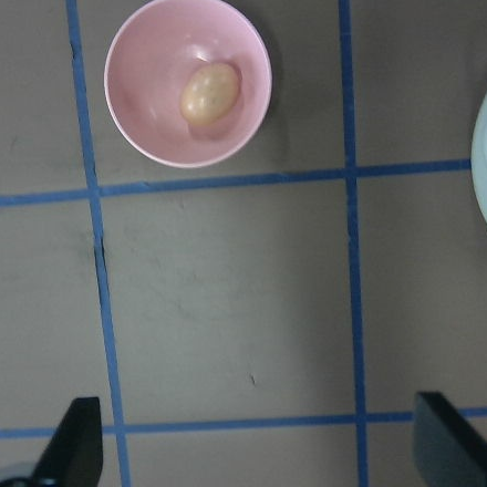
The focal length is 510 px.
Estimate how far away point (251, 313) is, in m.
0.490
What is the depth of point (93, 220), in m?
0.485
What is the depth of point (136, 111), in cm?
44.0
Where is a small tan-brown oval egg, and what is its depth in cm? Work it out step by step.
Pixel: (208, 96)
Edges: (185, 118), (234, 69)
Apparent size = sqrt((234 - 185)^2 + (118 - 69)^2) = 69 px
Real size ≈ 5.8 cm
Distance = focal length * real size / apparent size = 510 * 5.8 / 69 = 42.9 cm
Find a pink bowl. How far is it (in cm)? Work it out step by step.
Pixel: (184, 32)
Edges: (104, 80), (270, 80)
Apparent size = 270 - 104 = 166 px
Real size ≈ 13.4 cm
Distance = focal length * real size / apparent size = 510 * 13.4 / 166 = 41.2 cm
